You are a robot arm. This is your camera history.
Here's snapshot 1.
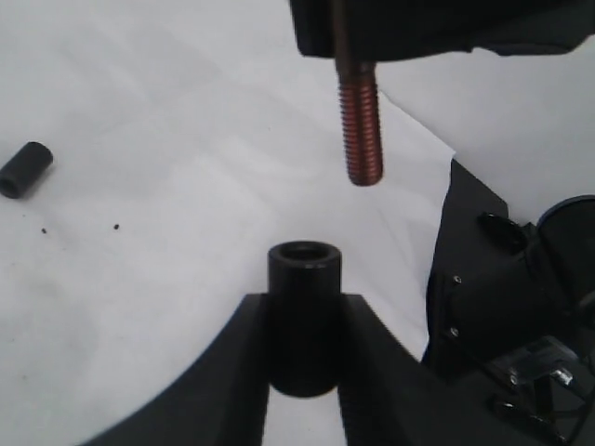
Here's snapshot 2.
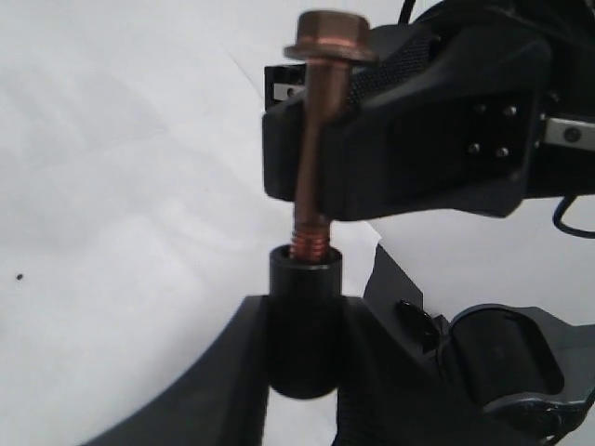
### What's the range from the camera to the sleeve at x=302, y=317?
Roughly 10.1 cm.

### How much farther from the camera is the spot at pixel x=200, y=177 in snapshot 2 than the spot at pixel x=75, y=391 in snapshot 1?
22.6 cm.

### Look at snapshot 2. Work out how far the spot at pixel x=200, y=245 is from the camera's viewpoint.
Roughly 38.8 cm.

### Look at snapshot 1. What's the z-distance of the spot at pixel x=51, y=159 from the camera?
Roughly 28.4 cm.

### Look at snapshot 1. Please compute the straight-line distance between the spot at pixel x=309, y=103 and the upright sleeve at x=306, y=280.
Roughly 43.8 cm.

